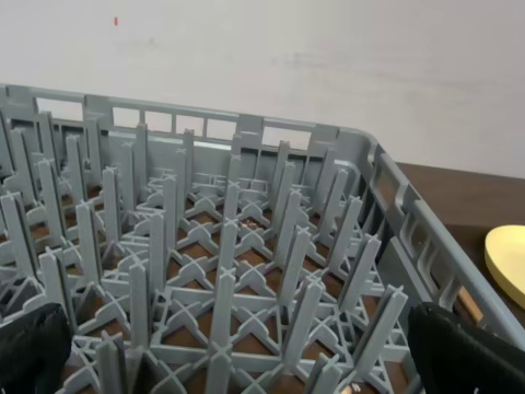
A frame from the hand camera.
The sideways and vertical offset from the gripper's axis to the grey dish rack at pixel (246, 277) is 1.0 centimeters to the right and 13.0 centimeters down.
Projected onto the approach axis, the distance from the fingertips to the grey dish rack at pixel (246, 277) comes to 18.1 centimeters.
